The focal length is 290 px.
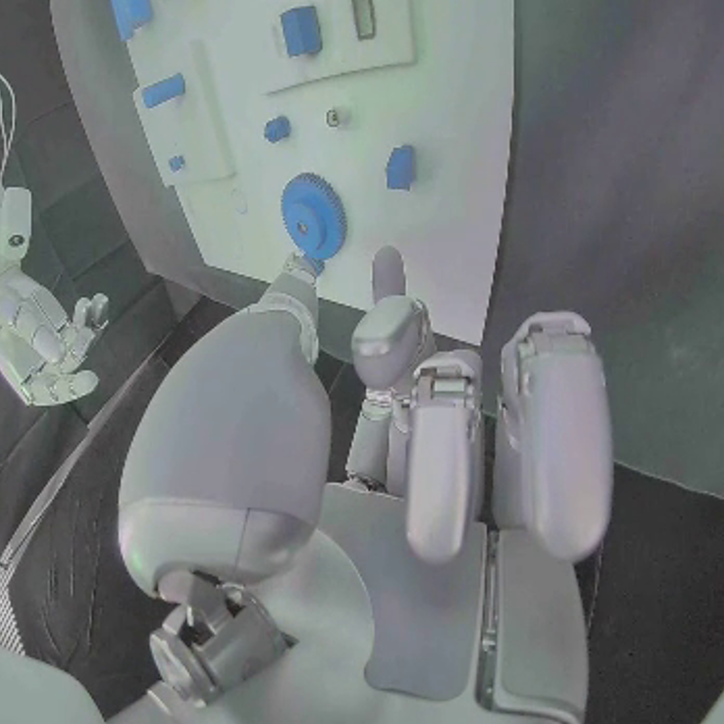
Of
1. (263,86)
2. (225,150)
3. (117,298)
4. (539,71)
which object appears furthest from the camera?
(117,298)

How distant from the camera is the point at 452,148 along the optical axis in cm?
13.8

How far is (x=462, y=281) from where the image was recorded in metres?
0.192

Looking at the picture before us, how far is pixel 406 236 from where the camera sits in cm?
19.2

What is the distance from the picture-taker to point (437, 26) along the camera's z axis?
0.322 feet

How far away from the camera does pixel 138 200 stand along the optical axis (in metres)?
0.383

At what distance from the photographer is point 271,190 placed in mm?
226

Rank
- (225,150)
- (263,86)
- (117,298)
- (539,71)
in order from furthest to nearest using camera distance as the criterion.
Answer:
(117,298) > (225,150) > (263,86) > (539,71)

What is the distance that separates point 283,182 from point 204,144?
9.3cm

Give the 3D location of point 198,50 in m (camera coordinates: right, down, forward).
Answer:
(-0.133, -0.205, 0.147)

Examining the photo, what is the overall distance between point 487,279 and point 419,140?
8.7cm

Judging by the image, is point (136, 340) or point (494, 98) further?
point (136, 340)

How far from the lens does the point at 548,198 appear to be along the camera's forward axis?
0.132 metres

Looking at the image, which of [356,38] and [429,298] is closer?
[356,38]

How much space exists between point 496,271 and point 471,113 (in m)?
0.087

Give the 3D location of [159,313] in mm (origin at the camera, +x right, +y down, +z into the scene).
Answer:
(-1007, -177, 1157)

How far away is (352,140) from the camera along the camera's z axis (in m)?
0.163

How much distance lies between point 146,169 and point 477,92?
0.454m

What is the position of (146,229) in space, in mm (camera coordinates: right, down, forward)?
(-438, -209, 438)

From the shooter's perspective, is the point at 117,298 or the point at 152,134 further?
the point at 117,298

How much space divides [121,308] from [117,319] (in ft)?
0.136

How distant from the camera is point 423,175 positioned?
0.158 meters

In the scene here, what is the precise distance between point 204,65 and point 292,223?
5.55 inches
